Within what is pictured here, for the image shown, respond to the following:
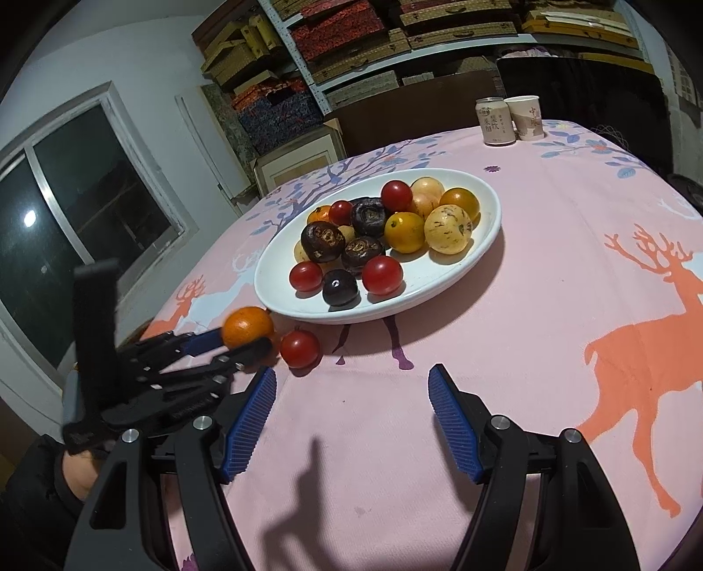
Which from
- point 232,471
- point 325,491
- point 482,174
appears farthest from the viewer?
point 482,174

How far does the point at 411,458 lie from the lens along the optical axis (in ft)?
0.409

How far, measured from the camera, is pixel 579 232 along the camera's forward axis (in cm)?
17.5

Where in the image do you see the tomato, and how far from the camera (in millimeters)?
[300,348], 192 millimeters

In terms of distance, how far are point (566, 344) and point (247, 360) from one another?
21.6 cm

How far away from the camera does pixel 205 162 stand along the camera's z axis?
50.81 inches

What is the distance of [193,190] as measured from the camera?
4.129ft

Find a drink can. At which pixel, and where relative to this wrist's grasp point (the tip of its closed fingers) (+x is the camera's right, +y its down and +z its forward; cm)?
[494, 121], offset (25.0, -35.4, 22.5)

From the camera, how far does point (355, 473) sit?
130 millimetres

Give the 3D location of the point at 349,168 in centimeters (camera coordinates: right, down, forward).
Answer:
(-1.0, -31.3, 59.0)

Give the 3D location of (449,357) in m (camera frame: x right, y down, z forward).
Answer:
(0.060, 0.036, 0.161)

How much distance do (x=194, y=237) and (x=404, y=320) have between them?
4.881ft

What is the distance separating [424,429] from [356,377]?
0.202 ft

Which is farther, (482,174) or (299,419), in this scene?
(482,174)

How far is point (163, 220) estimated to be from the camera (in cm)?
119.6

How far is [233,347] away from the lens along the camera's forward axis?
0.667ft

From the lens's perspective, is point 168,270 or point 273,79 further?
point 273,79

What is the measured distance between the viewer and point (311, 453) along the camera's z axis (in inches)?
5.82

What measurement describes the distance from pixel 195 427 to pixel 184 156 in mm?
1671

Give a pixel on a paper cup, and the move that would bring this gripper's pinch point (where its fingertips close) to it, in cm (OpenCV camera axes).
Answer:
[525, 116], offset (30.8, -36.6, 19.9)
